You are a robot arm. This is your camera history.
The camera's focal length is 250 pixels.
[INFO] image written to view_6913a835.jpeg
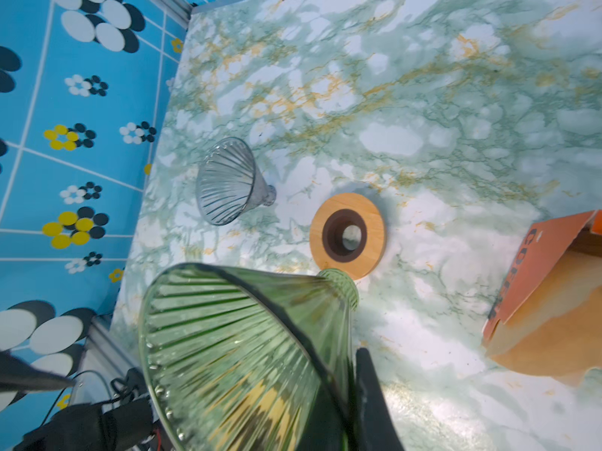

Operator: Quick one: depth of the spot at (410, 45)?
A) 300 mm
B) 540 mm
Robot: A
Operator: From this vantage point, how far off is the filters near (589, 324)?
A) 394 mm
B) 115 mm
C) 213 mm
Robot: B
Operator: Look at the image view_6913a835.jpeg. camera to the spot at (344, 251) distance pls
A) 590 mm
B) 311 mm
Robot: B
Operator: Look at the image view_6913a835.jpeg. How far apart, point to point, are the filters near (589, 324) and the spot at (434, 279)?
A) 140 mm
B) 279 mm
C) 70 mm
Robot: A
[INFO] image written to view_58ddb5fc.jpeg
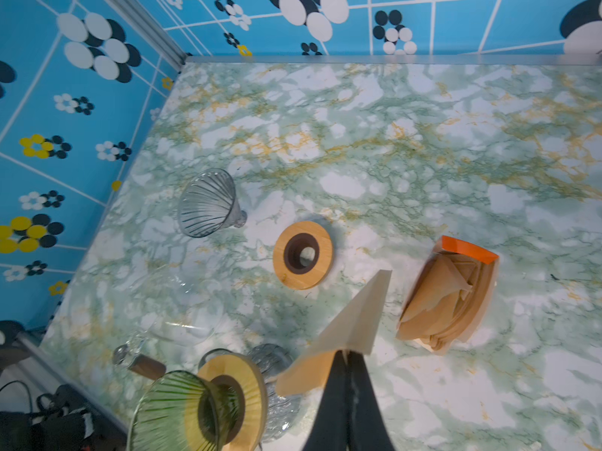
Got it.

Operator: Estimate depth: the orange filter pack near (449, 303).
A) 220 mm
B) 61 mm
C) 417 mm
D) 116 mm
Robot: A
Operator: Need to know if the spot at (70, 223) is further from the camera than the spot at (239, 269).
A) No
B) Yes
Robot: B
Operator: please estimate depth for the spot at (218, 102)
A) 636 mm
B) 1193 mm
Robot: A
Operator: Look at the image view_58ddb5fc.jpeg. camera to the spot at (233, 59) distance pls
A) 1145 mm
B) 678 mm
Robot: B
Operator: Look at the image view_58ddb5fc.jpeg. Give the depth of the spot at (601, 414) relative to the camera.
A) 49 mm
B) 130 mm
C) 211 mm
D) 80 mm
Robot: C
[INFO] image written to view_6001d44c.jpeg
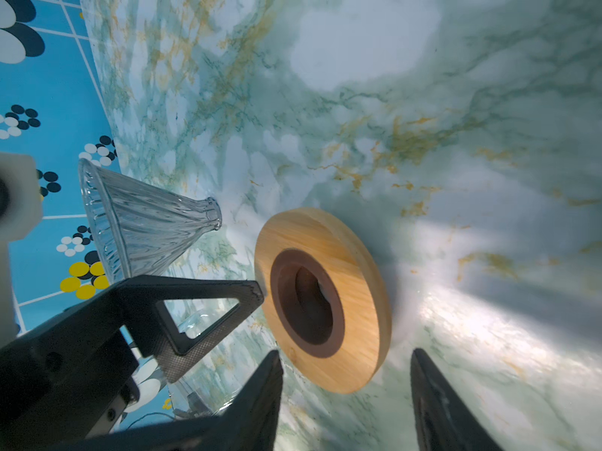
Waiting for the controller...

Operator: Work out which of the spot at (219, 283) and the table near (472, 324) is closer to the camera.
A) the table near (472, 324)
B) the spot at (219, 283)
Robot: A
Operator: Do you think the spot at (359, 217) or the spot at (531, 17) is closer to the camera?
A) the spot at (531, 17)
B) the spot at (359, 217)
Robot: A
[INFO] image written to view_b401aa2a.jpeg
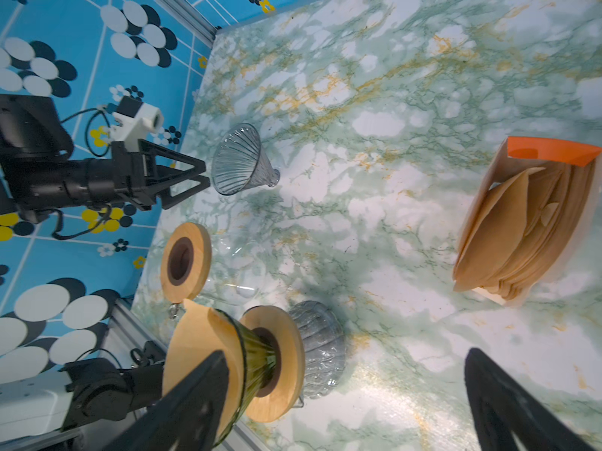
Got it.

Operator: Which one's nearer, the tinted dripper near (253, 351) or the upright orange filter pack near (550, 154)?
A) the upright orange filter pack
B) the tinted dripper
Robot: A
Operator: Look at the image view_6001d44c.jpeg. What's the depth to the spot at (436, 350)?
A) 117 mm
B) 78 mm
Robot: A
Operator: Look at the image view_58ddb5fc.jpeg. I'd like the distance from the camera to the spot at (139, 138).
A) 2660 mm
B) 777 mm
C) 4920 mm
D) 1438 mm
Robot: B
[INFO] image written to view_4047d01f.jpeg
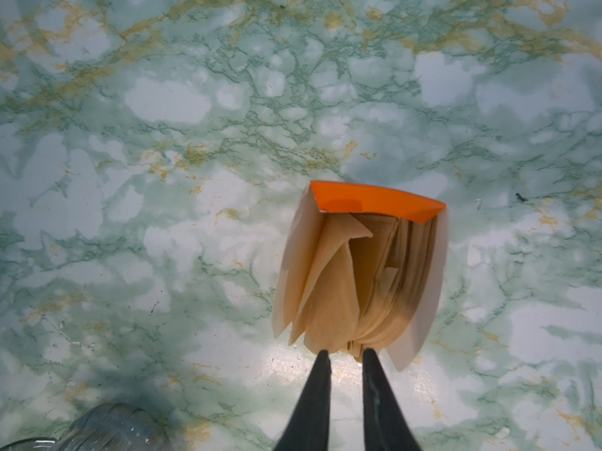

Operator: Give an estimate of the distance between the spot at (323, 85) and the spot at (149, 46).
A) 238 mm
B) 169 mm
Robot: B
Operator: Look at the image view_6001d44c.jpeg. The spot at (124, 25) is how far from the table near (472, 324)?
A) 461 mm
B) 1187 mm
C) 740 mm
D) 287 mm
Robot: A
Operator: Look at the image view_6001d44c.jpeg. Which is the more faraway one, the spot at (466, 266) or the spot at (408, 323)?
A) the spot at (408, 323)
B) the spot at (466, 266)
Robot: A
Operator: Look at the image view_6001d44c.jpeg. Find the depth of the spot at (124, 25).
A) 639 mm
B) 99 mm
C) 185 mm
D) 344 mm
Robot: D
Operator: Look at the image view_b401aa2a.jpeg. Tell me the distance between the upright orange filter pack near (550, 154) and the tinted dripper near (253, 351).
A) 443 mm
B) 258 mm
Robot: B
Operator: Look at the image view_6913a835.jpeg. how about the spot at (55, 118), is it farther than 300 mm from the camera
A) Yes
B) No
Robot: A
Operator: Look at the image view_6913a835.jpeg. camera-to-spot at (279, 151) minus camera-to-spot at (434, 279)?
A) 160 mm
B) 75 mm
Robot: A
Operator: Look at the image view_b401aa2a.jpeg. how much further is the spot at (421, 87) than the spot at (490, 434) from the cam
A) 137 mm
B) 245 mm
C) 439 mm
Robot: B
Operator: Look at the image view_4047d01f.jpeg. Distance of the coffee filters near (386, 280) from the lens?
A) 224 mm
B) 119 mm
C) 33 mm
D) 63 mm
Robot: B
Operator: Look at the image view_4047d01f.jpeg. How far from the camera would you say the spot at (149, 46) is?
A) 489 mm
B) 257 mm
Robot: B
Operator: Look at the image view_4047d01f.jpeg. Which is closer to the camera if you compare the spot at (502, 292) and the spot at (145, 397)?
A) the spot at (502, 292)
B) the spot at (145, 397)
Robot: A
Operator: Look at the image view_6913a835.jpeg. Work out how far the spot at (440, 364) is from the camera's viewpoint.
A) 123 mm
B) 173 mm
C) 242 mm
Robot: C
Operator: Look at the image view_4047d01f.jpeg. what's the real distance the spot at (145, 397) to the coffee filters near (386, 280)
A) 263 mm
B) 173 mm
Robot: A
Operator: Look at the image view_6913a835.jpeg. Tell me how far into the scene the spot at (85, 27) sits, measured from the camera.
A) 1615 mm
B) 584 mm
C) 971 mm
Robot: B
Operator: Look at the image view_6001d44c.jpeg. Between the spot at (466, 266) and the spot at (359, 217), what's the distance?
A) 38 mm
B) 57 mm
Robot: B
